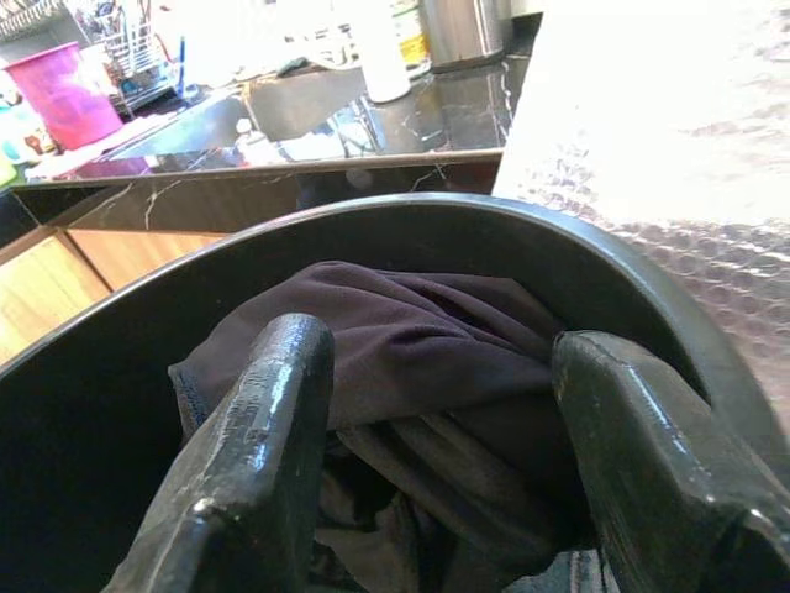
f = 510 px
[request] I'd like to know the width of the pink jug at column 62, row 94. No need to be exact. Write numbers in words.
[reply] Fourteen centimetres
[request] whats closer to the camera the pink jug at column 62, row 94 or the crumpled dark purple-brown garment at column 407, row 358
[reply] The crumpled dark purple-brown garment
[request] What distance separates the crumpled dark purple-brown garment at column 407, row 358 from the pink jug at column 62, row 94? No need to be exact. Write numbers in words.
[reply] One hundred thirty centimetres
